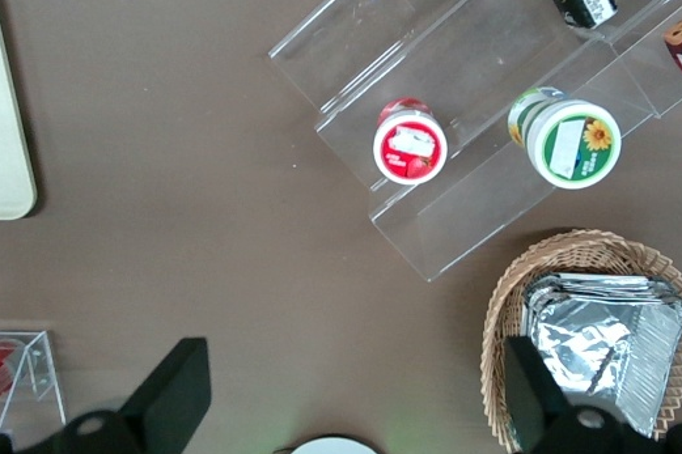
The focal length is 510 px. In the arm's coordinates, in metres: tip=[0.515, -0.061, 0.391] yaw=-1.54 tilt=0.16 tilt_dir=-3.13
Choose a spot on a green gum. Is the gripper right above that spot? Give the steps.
Green gum: at (568, 139)
Going straight down, the gripper lands at: (379, 151)
Error right in the image ~ 0.119 m
Error up in the image ~ 0.021 m
Image right, in the arm's axes = (cos(yaw), sin(yaw)) = (cos(-1.54), sin(-1.54)) = (0.031, -1.000)
Image up, in the arm's axes = (-sin(yaw), cos(yaw)) = (1.000, 0.031)
Move = error right * image right + error up * image up = 0.119 * (0.031, -1.000) + 0.021 * (1.000, 0.031) = (0.025, -0.118) m
New position = tip + move = (0.515, -0.061) + (0.025, -0.118) = (0.540, -0.179) m
Distance to move = sqrt(0.025**2 + (-0.118)**2) = 0.121 m
Lined up (within 0.02 m)? 0.121 >= 0.02, so no
